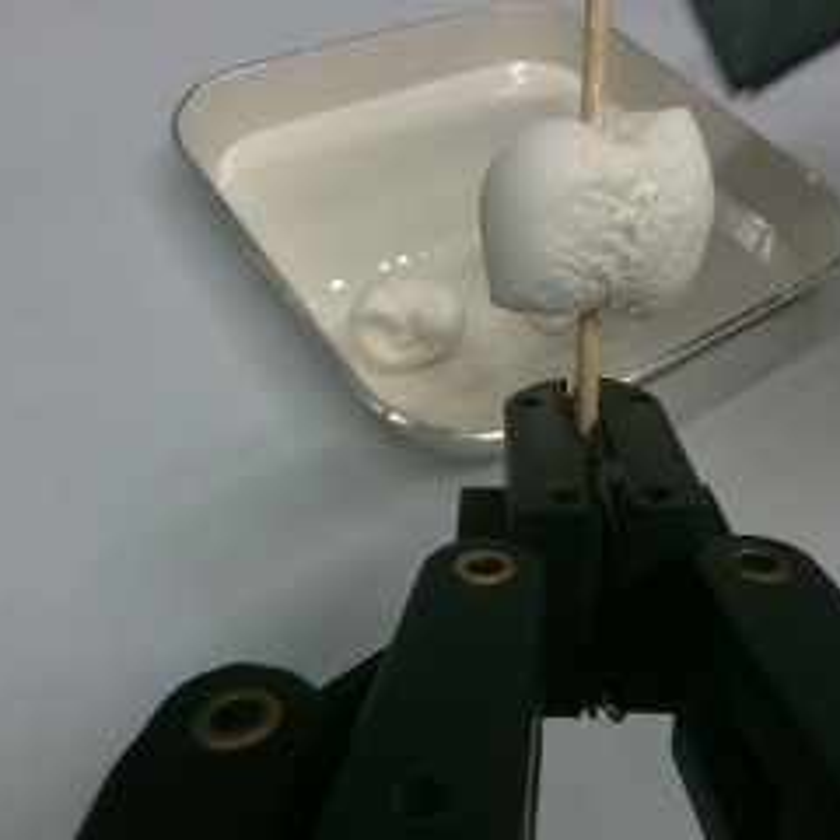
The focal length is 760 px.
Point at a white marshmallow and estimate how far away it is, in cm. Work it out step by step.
Pixel: (600, 211)
Edges: (481, 213), (712, 213)
Apparent size = 712 − 481 = 231 px
True size ≈ 3.2 cm
Depth = focal length × true size / apparent size = 760 × 3.2 / 231 = 10.5 cm
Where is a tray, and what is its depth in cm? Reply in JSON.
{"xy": [288, 106], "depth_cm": 23.5}
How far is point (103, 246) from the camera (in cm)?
20.2
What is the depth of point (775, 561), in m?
0.073
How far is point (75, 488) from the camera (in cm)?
16.0
